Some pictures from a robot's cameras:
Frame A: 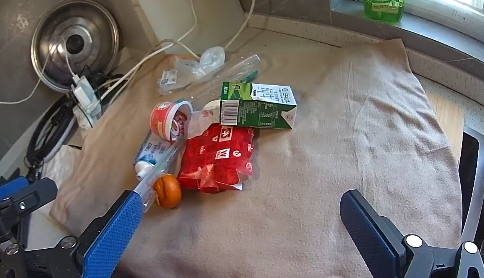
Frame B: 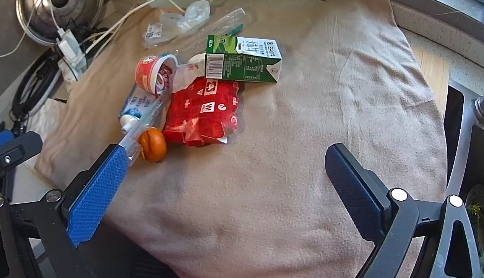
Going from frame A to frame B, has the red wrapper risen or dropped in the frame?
risen
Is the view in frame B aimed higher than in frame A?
no
